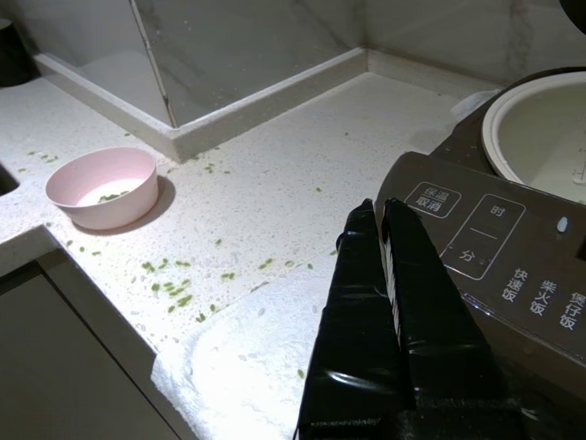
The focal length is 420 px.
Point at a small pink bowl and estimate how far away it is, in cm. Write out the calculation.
Pixel: (111, 171)
Edges: (50, 200), (157, 178)
Size in the image = √((157 − 50)² + (200 − 178)²) = 109 px
Real size ≈ 12.6 cm
Depth = focal length × real size ÷ size in the image = 420 × 12.6 ÷ 109 = 48.6 cm
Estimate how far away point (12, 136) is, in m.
0.64
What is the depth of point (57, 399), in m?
0.64
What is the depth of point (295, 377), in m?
0.34
